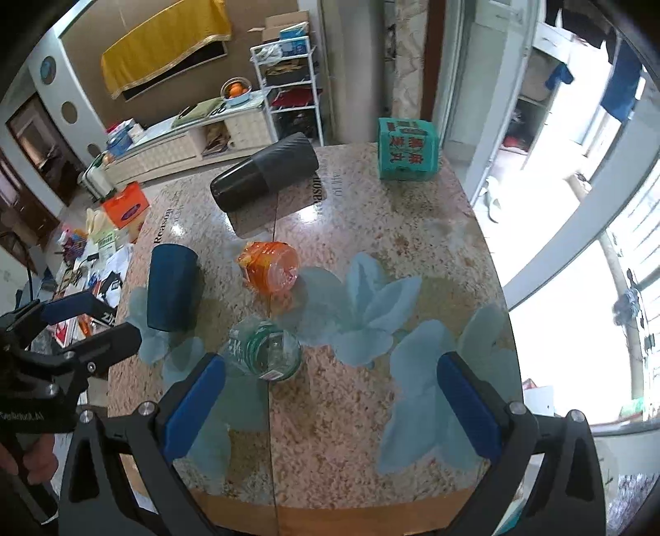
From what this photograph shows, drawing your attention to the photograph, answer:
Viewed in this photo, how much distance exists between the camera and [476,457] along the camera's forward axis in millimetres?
216

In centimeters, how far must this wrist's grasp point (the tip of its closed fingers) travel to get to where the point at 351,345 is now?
17.4

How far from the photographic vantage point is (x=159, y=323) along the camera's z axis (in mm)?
274

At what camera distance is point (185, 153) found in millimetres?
1518

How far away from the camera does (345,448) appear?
0.244m

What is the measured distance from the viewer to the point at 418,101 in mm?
1104

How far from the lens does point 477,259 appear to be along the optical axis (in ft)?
1.083

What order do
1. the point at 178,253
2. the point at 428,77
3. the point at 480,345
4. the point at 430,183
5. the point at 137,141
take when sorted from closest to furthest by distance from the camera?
the point at 480,345 < the point at 178,253 < the point at 430,183 < the point at 428,77 < the point at 137,141

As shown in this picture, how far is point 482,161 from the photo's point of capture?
80.9 cm

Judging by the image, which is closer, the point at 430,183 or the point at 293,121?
the point at 430,183

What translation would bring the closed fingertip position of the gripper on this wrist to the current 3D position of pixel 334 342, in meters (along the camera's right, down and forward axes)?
(0.001, 0.037, 0.171)

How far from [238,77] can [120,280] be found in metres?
1.460

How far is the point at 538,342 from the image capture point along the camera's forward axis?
907mm

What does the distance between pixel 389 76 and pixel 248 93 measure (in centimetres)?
90.8

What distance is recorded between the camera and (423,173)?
1.164 ft

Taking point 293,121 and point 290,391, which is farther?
point 293,121

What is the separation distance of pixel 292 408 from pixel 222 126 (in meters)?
1.991

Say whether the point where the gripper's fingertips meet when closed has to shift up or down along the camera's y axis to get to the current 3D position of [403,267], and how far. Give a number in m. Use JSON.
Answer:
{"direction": "up", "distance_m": 0.055}

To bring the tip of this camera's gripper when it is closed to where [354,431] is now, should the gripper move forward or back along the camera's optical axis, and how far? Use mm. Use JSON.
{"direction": "forward", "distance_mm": 123}

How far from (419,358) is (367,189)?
0.277m

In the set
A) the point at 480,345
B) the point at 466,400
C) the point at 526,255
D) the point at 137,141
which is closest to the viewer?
the point at 466,400

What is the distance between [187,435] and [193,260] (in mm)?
316

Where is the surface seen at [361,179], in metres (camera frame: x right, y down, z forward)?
(0.049, -0.177, 0.413)

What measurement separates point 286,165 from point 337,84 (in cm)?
127.7

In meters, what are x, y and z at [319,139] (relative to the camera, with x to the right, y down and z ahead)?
(-0.089, -0.957, 1.526)

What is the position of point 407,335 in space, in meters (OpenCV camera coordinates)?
(0.091, 0.067, 0.296)

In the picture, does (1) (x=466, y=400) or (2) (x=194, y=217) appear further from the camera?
(2) (x=194, y=217)
